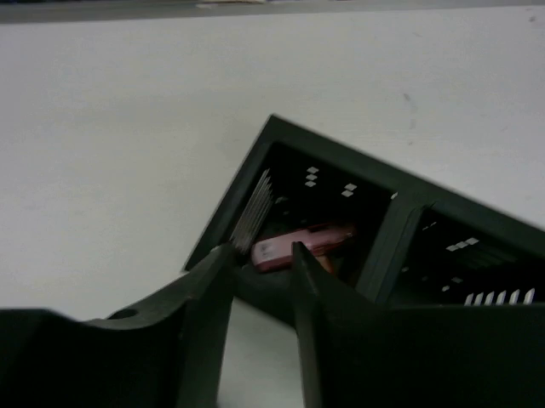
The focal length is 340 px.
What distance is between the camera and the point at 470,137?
0.330 m

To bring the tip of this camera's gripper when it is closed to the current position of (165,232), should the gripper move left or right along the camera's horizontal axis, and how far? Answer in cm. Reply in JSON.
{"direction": "left", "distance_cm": 9.7}

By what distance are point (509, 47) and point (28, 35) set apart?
0.546 metres

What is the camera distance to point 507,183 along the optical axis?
0.315 meters

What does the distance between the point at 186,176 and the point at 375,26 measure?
0.877ft

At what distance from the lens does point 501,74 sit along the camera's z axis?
0.348m

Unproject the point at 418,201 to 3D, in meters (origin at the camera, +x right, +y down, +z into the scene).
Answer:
(0.077, -0.002, 0.180)

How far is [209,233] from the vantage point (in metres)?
0.181

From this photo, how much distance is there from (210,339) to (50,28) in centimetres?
46.7

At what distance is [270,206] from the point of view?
272mm

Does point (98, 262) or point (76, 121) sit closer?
point (98, 262)

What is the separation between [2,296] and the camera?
30.7 cm

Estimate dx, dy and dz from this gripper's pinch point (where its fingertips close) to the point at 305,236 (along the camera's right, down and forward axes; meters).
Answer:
(0.030, 0.005, 0.123)

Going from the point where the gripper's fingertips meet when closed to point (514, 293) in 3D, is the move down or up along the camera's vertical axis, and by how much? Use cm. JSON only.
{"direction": "down", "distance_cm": 3.2}

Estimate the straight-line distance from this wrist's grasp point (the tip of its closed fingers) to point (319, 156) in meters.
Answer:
0.070

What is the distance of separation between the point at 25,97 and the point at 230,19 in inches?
9.65

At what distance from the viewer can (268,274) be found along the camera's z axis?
284 mm

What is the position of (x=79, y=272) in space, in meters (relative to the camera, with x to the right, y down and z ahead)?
(-0.181, 0.061, 0.310)

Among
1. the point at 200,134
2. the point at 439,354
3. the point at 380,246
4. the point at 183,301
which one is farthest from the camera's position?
the point at 200,134

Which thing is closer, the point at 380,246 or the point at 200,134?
the point at 380,246

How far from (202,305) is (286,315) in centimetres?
9.0

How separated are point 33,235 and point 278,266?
0.242 meters

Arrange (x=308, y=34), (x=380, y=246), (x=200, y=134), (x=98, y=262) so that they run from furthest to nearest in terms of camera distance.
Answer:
1. (x=308, y=34)
2. (x=200, y=134)
3. (x=98, y=262)
4. (x=380, y=246)

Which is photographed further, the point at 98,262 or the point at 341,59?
the point at 341,59

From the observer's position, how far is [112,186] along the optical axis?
33.3 centimetres

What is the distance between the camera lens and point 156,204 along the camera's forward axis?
0.326 meters

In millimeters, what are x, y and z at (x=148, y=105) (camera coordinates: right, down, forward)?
(-134, -108, 358)
